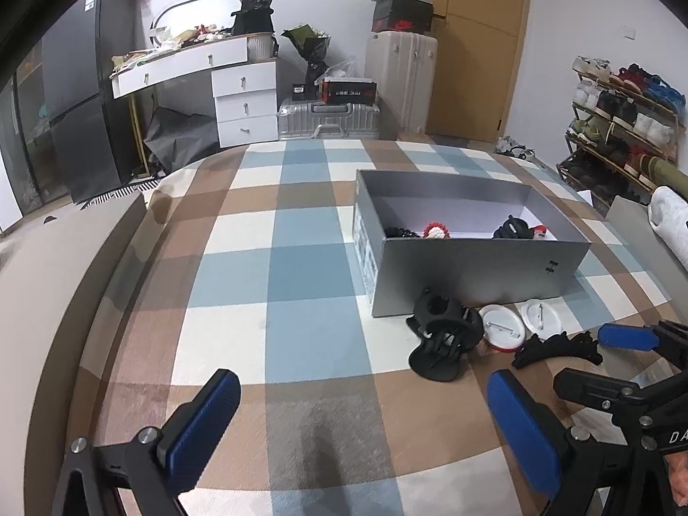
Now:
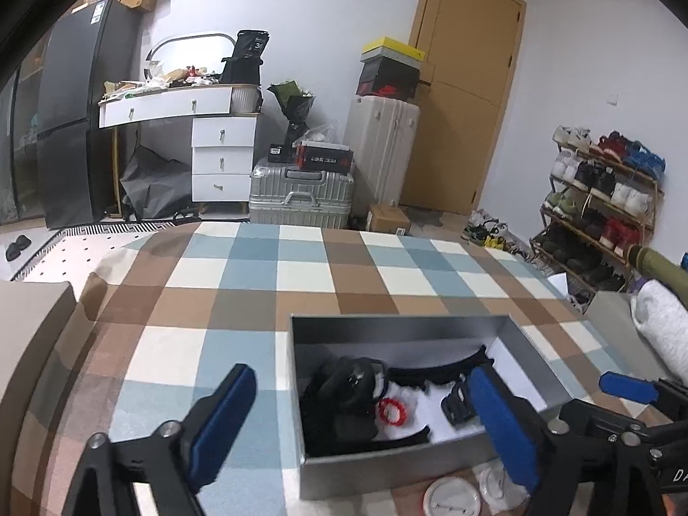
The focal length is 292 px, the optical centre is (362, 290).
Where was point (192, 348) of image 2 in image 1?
[264, 224]
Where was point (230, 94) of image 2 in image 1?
[246, 43]
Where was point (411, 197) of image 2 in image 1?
[437, 126]
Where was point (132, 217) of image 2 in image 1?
[161, 173]
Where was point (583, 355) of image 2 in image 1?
[603, 245]
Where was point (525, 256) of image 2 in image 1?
hidden
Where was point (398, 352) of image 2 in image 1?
[442, 208]
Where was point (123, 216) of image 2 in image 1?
[151, 174]
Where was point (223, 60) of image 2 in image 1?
[233, 14]
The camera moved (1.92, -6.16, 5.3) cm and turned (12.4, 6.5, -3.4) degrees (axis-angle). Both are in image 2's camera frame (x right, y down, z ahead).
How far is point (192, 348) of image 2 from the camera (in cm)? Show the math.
In image 1: (264, 224)
Lens distortion: too large to triangulate
Depth by eye ≈ 20.8 cm
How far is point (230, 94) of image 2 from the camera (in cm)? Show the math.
In image 1: (246, 43)
Lens distortion: too large to triangulate
Depth by eye ≈ 105.4 cm
